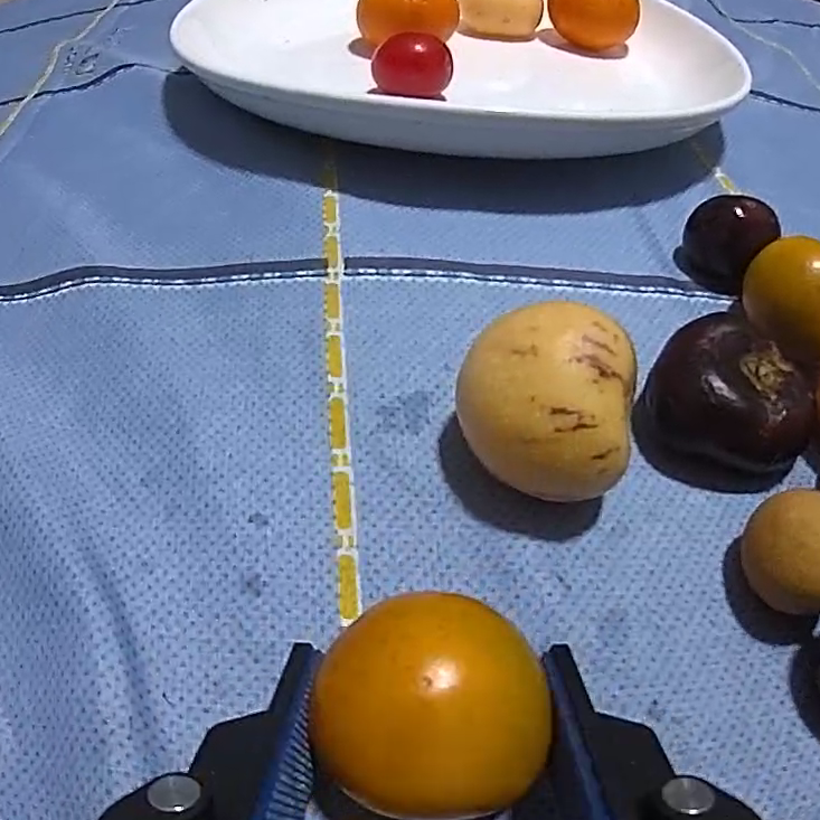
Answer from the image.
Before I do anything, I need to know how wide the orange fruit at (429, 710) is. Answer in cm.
3.6 cm

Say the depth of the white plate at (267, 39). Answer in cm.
27.5 cm

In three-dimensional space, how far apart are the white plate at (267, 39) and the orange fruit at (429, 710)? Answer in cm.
32.2 cm

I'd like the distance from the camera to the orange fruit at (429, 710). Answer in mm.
92 mm

